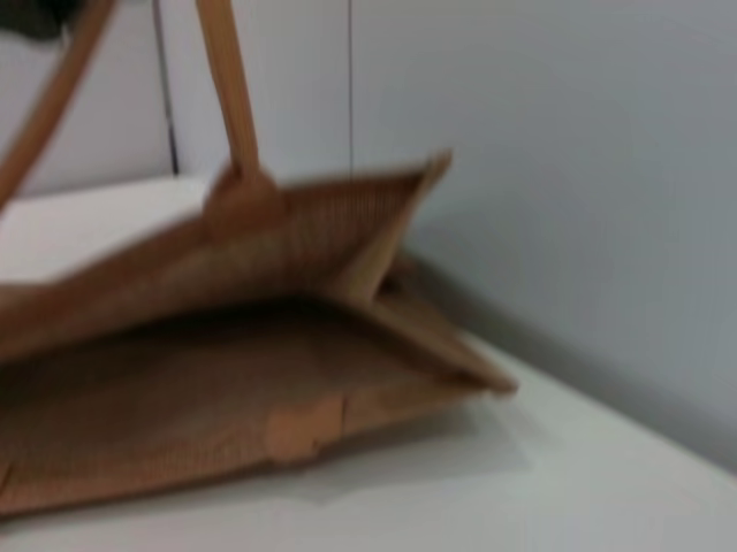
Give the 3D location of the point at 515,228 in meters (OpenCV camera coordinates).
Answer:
(0.104, -0.037, 0.520)

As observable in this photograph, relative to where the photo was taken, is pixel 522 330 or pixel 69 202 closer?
pixel 522 330

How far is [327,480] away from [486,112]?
0.291m

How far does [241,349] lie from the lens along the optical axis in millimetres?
483

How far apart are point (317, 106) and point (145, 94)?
0.328 m

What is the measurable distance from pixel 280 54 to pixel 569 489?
534 millimetres

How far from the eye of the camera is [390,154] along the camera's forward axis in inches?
24.04

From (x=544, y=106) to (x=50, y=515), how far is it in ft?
1.248

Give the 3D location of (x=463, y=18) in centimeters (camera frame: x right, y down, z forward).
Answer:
(6.5, -19.3, 52.4)

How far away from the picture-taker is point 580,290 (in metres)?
0.487

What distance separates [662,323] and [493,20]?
24.2 centimetres

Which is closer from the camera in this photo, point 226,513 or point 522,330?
point 226,513

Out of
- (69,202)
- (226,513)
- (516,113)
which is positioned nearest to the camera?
(226,513)

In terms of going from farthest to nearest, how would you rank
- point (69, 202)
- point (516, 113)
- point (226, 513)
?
point (69, 202) → point (516, 113) → point (226, 513)

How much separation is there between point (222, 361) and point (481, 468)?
0.189 metres

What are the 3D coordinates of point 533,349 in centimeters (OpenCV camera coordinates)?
(12.0, 5.5, 53.3)

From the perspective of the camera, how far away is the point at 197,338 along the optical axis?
0.497m

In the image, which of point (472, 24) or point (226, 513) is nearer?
point (226, 513)

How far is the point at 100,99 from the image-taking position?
87.5 centimetres

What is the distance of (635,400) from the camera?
47.2 cm

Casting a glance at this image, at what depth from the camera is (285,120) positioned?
29.07 inches

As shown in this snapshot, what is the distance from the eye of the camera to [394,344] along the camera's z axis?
1.588 feet

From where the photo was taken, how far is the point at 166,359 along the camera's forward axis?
0.469m
